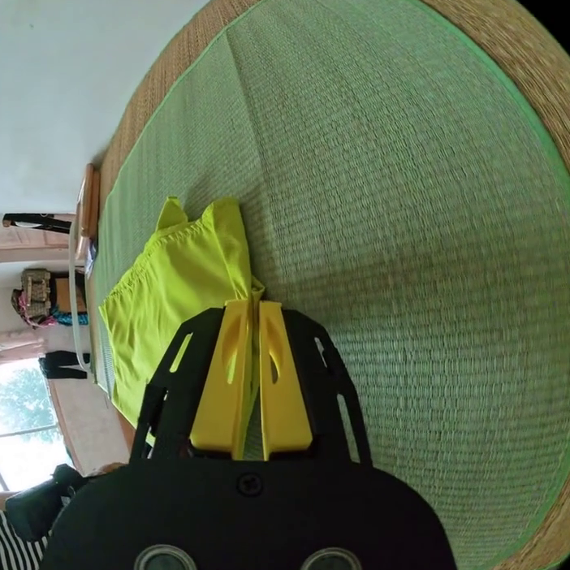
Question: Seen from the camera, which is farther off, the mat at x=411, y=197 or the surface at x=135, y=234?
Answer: the surface at x=135, y=234

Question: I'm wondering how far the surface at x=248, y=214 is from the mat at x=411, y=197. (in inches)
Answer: roughly 4.6 inches

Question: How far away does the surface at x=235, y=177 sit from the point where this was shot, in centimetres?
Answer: roughly 18.7 centimetres

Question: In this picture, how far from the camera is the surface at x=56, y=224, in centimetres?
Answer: roughly 79.2 centimetres

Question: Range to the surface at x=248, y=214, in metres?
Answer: roughly 0.178 metres

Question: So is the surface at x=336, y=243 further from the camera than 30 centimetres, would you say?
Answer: nope

